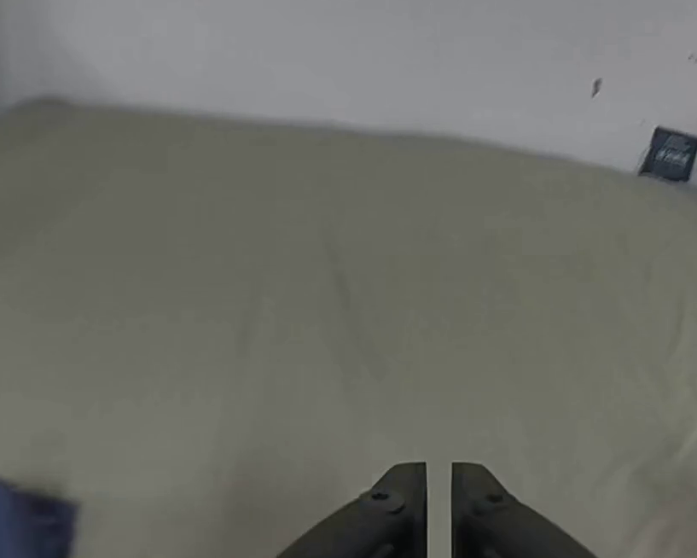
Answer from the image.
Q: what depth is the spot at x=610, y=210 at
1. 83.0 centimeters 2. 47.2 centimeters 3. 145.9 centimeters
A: 1
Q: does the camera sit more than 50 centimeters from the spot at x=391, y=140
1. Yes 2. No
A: 1
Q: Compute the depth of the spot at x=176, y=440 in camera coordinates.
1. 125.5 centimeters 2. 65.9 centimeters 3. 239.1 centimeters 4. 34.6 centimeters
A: 4
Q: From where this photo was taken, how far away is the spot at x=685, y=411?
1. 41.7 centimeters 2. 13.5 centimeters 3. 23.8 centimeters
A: 1
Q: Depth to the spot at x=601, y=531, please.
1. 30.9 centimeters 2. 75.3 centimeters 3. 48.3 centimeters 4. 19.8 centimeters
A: 1
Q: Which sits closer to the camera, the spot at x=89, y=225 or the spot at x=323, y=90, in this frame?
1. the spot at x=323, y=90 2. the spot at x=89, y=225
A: 2
